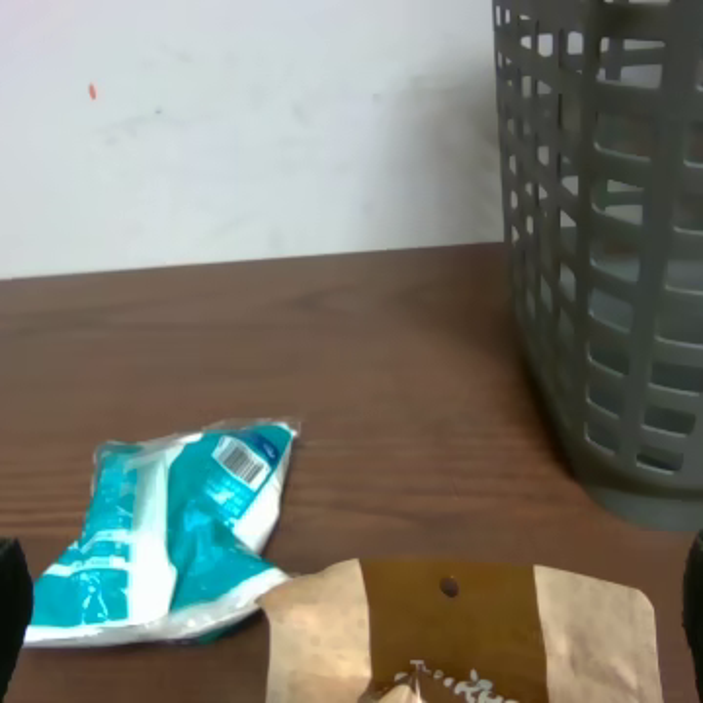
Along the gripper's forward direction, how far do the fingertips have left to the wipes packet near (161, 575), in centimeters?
12.2
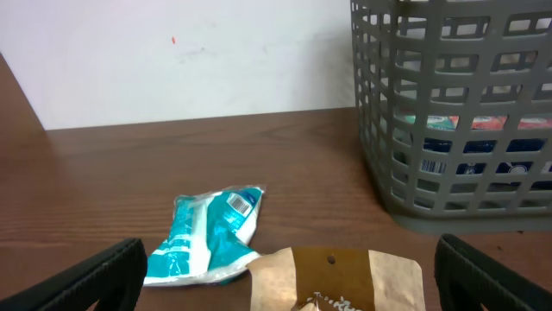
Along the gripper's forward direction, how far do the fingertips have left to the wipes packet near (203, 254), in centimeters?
12.2
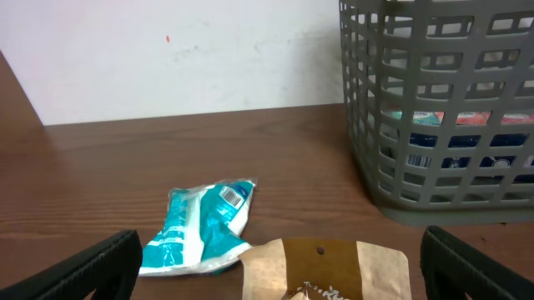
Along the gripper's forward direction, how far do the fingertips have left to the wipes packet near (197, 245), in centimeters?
12.2
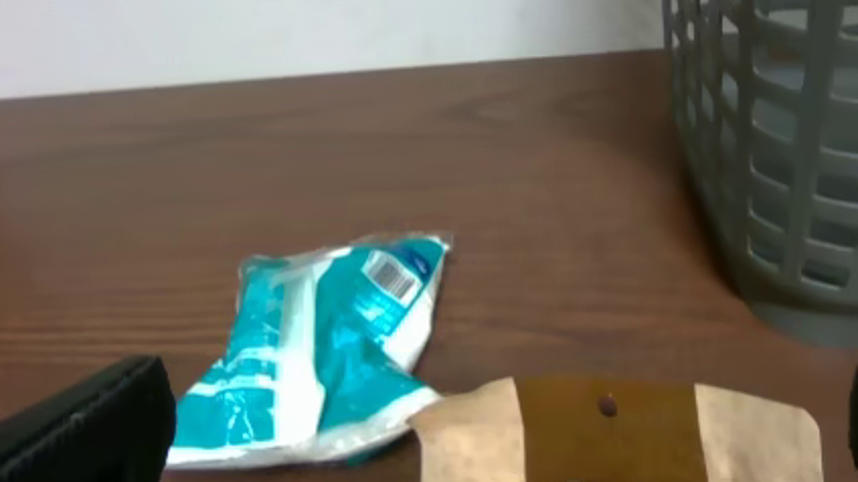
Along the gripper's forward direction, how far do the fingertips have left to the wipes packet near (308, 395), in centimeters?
12.1
